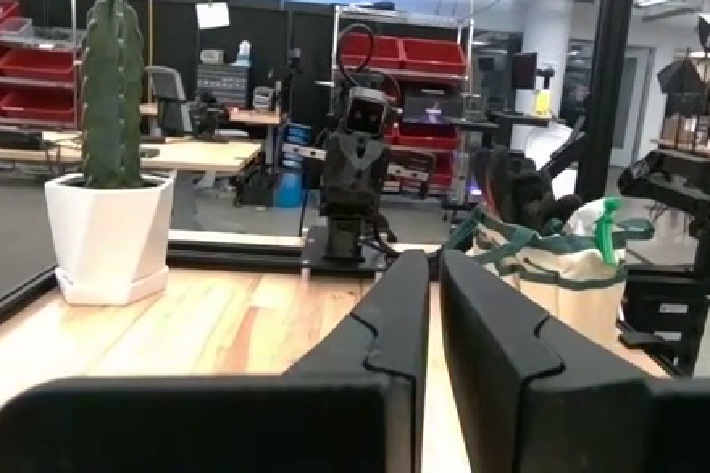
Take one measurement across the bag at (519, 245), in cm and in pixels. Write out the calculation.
True span ≈ 19.4 cm
Edge pixels: (461, 225), (624, 282)
Span in pixels = sqrt((624 - 461)^2 + (282 - 225)^2) = 173 px
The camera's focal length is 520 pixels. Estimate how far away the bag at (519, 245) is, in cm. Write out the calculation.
Distance = focal length * true span / span in pixels = 520 * 19.4 / 173 = 58.3 cm
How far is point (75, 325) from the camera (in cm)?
56.6
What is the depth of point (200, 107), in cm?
266.6
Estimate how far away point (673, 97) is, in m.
5.198
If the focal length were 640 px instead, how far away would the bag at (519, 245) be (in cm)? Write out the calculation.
Distance = focal length * true span / span in pixels = 640 * 19.4 / 173 = 71.8 cm
